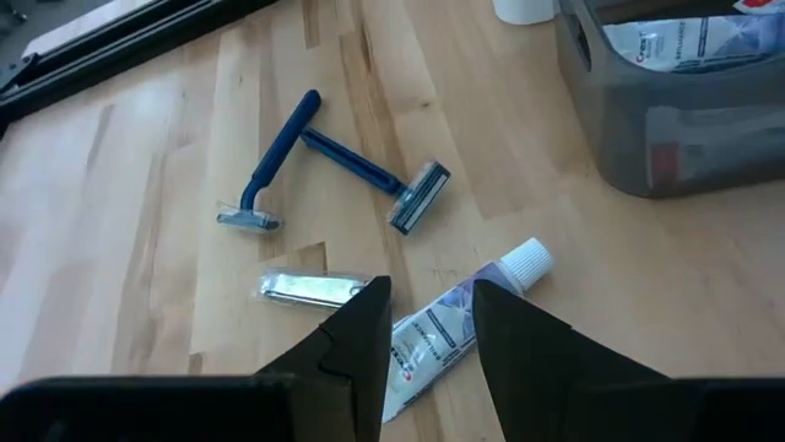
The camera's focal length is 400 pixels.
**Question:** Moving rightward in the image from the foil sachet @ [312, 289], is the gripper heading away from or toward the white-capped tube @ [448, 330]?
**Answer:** Toward

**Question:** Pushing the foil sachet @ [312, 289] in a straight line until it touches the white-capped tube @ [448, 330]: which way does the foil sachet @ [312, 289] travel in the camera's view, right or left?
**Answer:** Right

